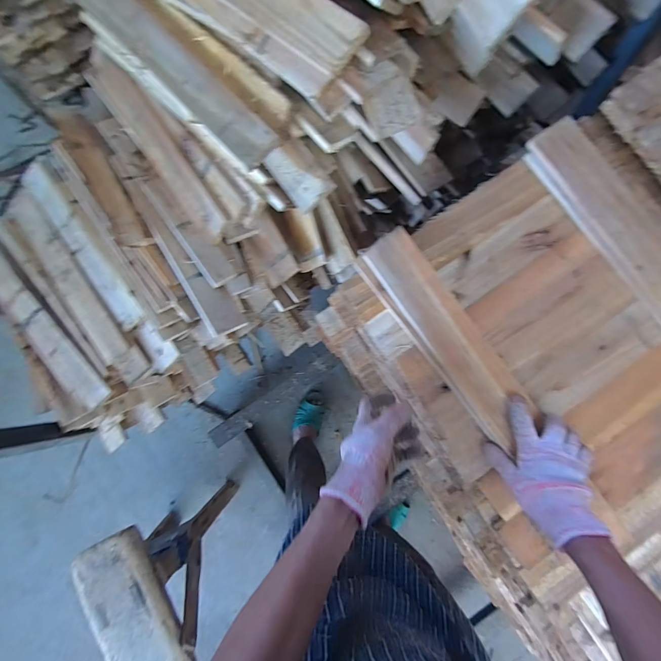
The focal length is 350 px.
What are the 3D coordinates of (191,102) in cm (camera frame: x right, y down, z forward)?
(-23.4, -38.3, 58.3)

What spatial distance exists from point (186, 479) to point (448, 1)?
1.408m

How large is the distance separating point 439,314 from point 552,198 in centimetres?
27.4

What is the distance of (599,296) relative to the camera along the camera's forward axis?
54.0 cm

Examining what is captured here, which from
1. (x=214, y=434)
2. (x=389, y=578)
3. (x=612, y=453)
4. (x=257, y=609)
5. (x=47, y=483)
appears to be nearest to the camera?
(x=257, y=609)

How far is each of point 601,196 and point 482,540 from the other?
0.611 meters

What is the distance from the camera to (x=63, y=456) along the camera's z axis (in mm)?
1220

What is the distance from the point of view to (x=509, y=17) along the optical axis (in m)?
0.499

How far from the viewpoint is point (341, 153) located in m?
0.765

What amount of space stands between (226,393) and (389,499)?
0.641m

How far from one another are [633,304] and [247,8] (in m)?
0.740

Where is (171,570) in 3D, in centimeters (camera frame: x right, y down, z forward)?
(-36.3, 54.8, 78.9)

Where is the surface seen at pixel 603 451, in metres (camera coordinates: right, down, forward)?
(0.404, 0.179, 0.512)

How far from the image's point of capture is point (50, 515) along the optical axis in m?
1.228

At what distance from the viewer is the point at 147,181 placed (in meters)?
0.761

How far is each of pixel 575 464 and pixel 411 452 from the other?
0.212 m

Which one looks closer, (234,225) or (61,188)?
(234,225)

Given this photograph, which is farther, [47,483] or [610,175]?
[47,483]

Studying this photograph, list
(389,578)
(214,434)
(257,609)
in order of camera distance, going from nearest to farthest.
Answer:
(257,609)
(389,578)
(214,434)

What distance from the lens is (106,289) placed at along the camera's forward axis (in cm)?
83.6

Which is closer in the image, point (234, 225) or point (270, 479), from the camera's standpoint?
point (234, 225)

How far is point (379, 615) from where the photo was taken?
1.680 feet

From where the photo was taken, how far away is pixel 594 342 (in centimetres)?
53.3
